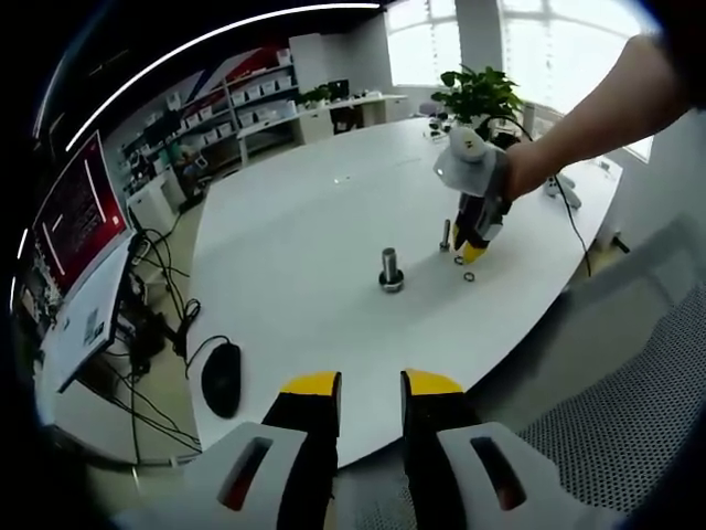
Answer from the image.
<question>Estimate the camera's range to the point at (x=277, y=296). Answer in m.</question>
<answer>about 0.370 m</answer>
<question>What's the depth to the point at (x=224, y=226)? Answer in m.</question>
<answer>about 0.573 m</answer>
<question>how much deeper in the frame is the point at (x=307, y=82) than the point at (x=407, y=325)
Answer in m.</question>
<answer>about 3.208 m</answer>
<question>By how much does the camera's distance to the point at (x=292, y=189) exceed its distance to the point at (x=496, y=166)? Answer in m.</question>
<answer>about 0.439 m</answer>
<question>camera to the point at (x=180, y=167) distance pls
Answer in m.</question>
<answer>about 2.678 m</answer>
